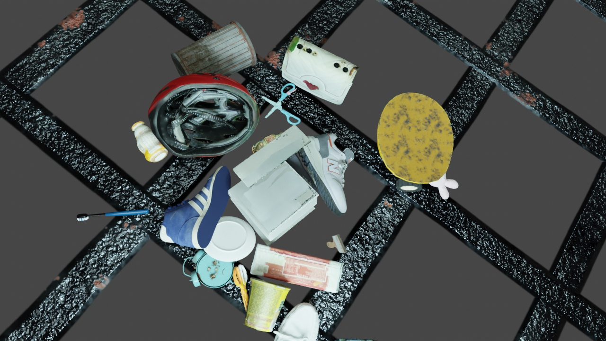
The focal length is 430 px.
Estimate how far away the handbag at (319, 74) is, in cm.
121.2
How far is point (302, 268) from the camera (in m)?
1.069
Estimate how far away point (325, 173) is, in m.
1.113
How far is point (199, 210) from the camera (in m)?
1.039
